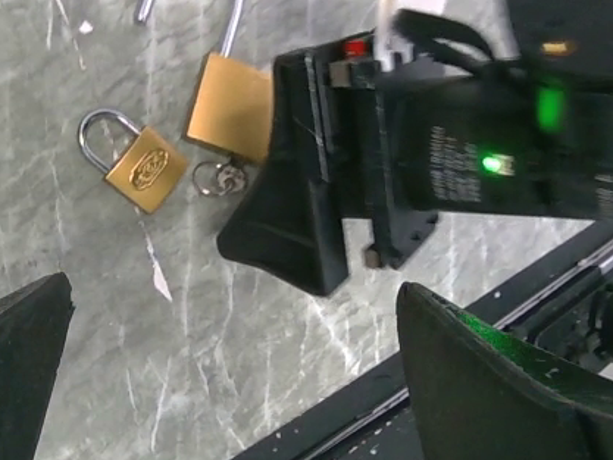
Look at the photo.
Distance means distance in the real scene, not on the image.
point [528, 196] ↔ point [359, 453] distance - 0.242 m
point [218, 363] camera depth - 0.332 m
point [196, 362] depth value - 0.325 m
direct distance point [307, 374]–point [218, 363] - 0.064 m
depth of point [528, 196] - 0.215 m
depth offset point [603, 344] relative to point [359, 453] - 0.125 m
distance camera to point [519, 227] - 0.479 m
